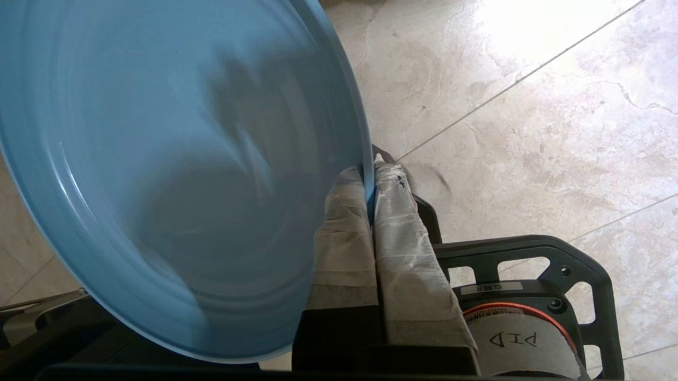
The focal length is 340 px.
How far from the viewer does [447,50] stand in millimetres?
595

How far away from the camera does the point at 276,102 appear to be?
150 mm

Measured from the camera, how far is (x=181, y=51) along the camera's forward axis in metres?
0.154

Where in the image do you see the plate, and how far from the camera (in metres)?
(175, 174), 0.180 metres

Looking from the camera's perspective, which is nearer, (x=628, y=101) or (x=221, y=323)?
(x=221, y=323)

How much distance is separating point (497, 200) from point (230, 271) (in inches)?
24.49

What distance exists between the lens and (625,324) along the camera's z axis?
0.724 metres

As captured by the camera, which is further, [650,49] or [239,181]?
[650,49]

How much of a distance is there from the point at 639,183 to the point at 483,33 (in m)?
0.396

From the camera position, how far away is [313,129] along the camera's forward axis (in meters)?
0.145

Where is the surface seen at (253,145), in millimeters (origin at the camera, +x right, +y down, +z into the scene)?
(-42, -23, 165)

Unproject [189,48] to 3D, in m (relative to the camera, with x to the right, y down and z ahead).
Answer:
(-0.068, -0.065, 0.153)

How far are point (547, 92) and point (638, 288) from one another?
1.496 feet

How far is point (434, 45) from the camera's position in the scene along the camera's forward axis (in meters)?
0.597

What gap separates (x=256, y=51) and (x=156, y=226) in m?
0.111

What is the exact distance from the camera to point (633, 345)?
739 millimetres

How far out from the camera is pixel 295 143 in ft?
0.503

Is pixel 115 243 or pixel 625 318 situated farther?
pixel 625 318
